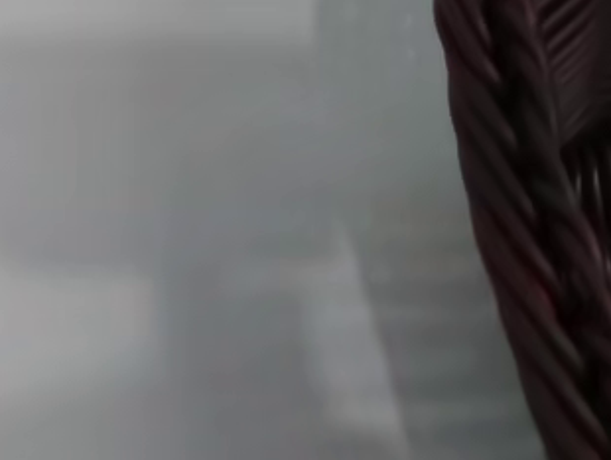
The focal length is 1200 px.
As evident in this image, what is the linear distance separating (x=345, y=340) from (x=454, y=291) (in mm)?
30

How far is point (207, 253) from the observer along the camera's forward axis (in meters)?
0.292

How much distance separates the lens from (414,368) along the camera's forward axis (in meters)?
0.289

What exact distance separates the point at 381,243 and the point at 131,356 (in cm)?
6.6

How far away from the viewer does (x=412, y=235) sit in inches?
11.75

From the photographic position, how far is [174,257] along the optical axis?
0.955ft

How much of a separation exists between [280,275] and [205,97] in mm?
49

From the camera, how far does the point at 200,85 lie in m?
0.304

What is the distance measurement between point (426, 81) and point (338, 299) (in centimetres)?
6.3

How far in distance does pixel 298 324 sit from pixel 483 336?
4.6cm

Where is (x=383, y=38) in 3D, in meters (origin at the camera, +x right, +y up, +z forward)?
(0.020, 0.050, 0.313)

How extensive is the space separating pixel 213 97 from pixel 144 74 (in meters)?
0.018

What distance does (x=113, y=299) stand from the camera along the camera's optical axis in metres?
0.287

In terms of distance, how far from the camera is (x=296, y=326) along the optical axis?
289mm

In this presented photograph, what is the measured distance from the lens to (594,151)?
297 millimetres

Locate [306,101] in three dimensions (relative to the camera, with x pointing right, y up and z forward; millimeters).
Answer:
(0, 33, 306)

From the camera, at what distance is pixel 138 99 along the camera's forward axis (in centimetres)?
30.2

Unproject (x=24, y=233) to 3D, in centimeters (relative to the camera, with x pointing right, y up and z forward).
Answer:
(-6.6, -0.1, 28.9)
